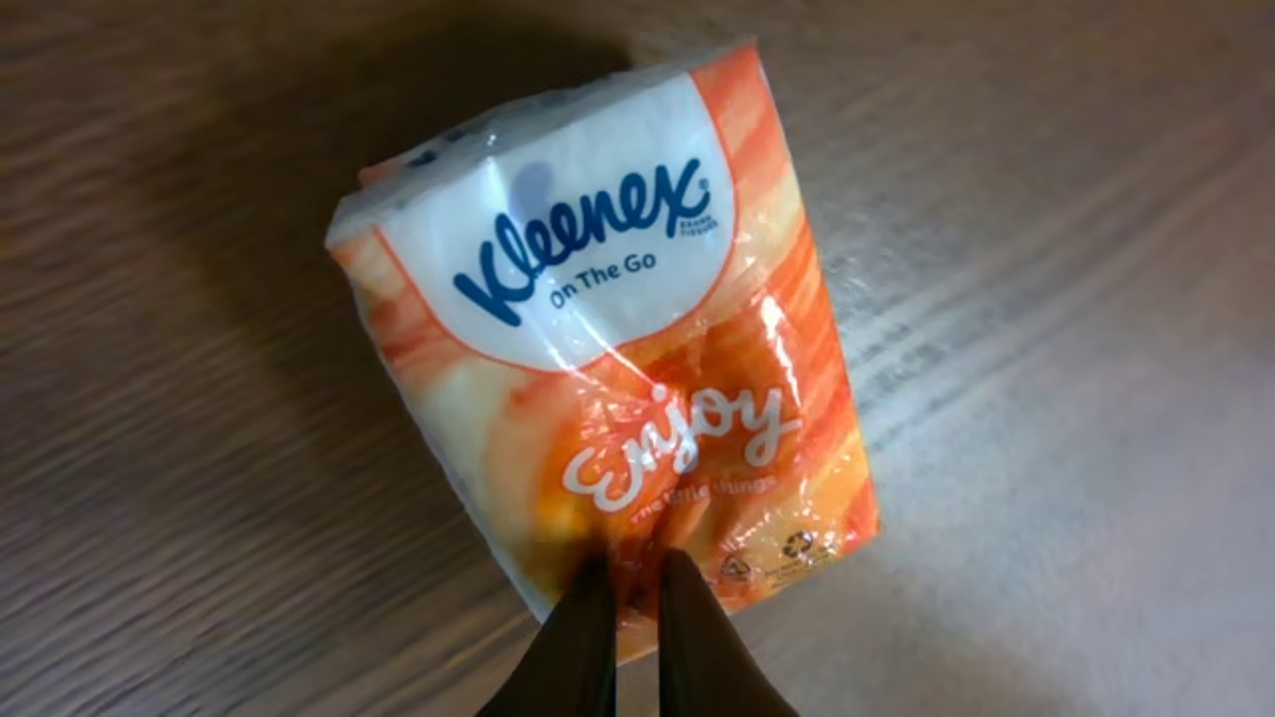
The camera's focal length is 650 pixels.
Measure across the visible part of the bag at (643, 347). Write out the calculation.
Real size: about 5.0 cm
Opposite edges: (430, 444), (818, 268)
Apparent size = sqrt((818 - 430)^2 + (444 - 268)^2) = 426 px
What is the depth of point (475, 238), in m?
0.064
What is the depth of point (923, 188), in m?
0.121
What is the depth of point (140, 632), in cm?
8.5
